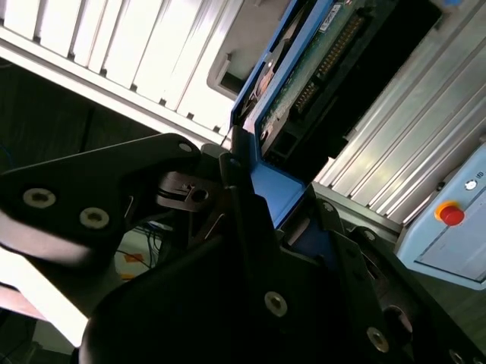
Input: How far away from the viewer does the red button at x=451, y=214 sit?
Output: 0.430m
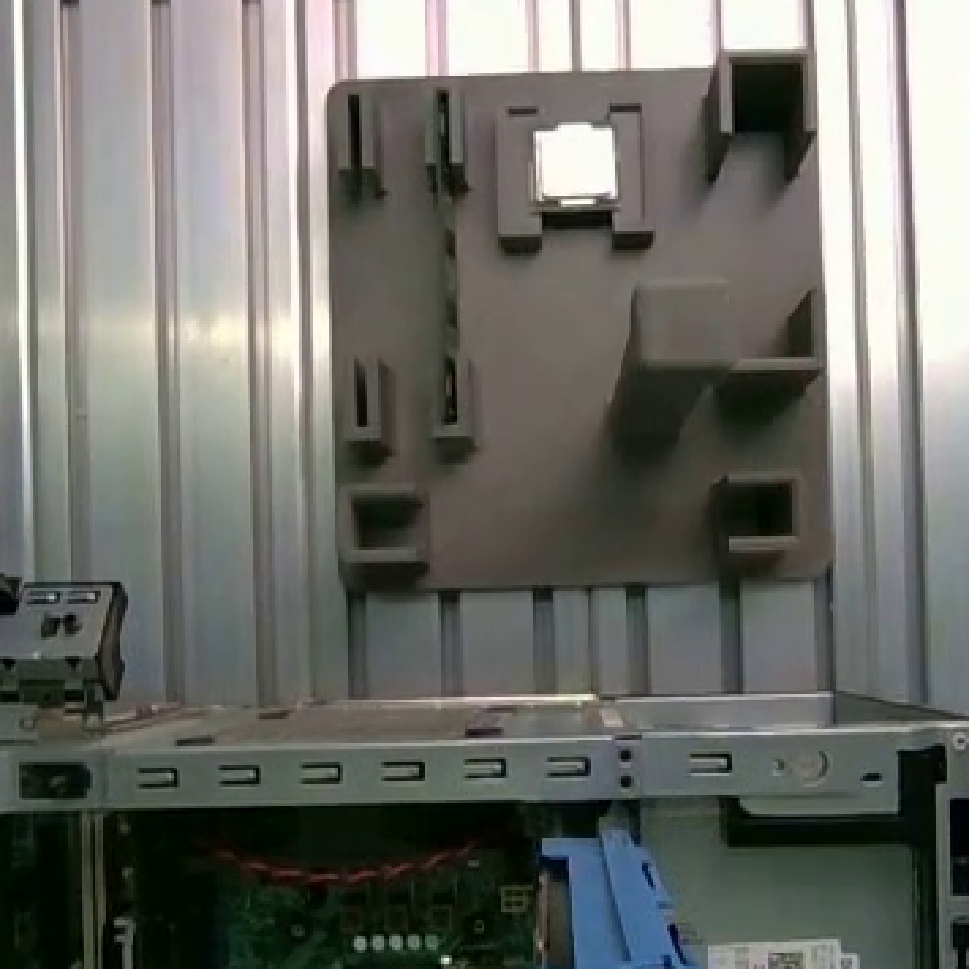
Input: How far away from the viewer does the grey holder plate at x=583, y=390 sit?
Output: 0.449m
